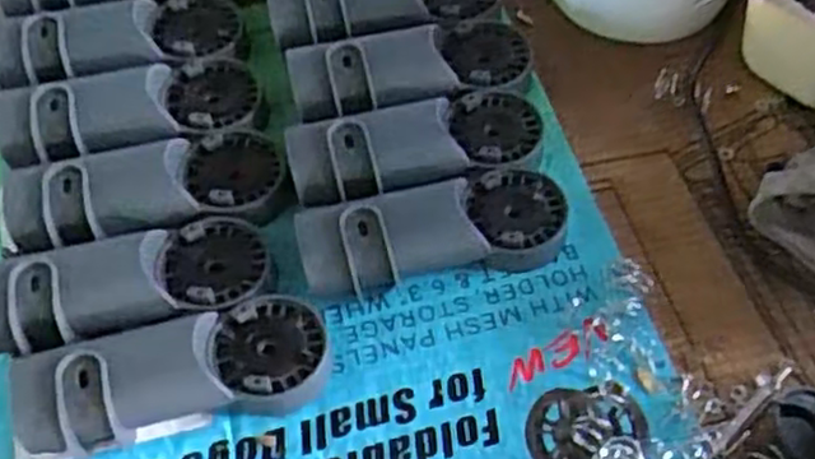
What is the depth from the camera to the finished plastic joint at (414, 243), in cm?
54.3
